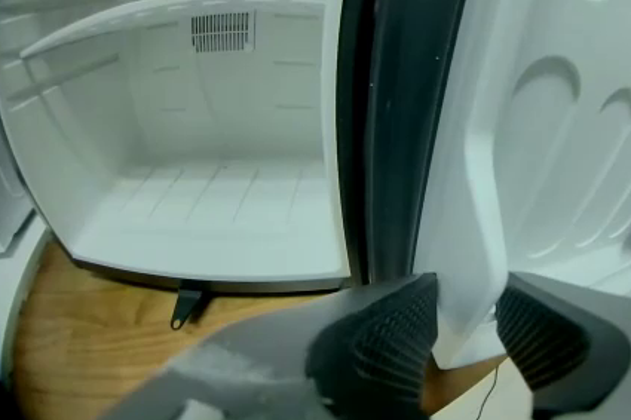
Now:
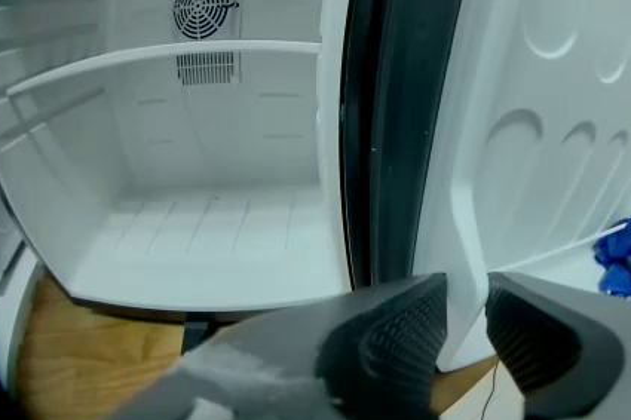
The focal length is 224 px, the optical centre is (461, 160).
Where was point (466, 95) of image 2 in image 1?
[493, 13]
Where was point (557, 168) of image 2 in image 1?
[591, 141]
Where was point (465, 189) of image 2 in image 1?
[484, 140]
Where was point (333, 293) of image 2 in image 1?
[331, 270]
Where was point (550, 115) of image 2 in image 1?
[588, 71]
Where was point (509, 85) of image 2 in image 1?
[544, 24]
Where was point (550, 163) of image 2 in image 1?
[584, 134]
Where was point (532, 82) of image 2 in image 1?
[570, 26]
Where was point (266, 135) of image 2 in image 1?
[278, 105]
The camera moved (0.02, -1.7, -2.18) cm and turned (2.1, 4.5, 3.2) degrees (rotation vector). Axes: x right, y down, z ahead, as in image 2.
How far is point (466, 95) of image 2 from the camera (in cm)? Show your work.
In image 1: (493, 13)
Lens distortion: too large to triangulate
Estimated depth ≈ 8.2 cm
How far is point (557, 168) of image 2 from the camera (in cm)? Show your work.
In image 1: (591, 141)
Lens distortion: too large to triangulate
Estimated depth ≈ 15.7 cm
